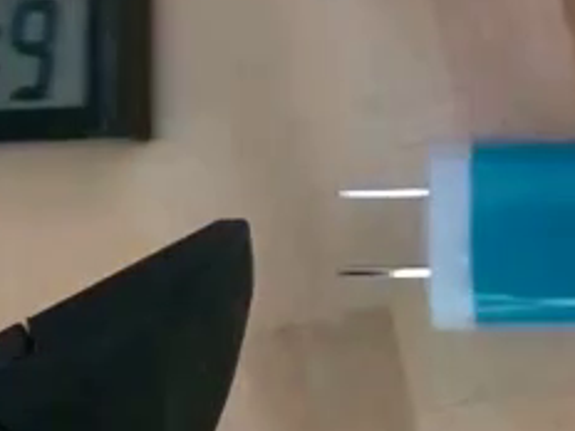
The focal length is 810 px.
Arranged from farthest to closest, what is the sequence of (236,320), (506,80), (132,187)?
(132,187) > (506,80) > (236,320)

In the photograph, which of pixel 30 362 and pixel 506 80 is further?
pixel 506 80

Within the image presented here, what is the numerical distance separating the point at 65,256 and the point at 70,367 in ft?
0.34

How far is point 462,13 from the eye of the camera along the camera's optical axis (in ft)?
0.48

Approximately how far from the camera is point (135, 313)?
83 millimetres

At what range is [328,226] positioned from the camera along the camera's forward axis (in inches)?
6.12

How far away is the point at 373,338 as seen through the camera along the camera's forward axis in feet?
0.50

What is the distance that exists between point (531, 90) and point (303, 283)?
0.184 ft

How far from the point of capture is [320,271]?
0.513ft

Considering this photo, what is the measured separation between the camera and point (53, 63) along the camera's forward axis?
158 millimetres

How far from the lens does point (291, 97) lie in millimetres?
157

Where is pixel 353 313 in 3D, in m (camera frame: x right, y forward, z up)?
(0.013, 0.154, -0.018)

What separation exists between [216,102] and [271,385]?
5.5cm

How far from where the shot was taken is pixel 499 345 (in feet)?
0.48

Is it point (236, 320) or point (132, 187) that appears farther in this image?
point (132, 187)

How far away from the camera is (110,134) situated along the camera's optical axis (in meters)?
0.15

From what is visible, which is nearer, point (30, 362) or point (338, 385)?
point (30, 362)

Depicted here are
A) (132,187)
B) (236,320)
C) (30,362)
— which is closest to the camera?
(30,362)

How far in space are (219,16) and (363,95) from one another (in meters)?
0.03

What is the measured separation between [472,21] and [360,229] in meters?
0.04

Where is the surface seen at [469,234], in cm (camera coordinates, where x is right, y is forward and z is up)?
(2.7, 11.8, -0.3)

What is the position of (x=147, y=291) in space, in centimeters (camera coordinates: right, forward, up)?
(-1.3, 8.8, -0.7)
